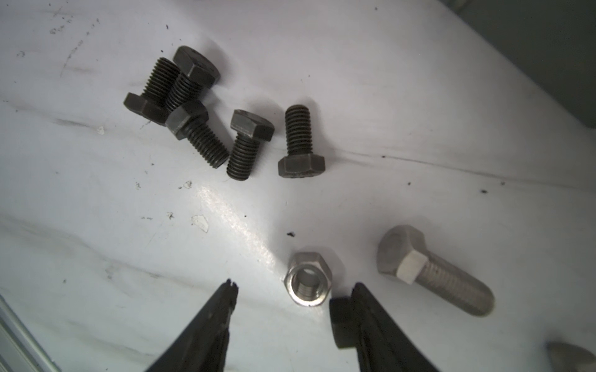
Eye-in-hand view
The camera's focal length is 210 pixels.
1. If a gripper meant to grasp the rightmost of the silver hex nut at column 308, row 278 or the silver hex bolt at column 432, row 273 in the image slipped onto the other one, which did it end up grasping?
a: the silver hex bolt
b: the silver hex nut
b
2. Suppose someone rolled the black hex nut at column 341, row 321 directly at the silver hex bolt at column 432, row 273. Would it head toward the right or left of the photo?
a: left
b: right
b
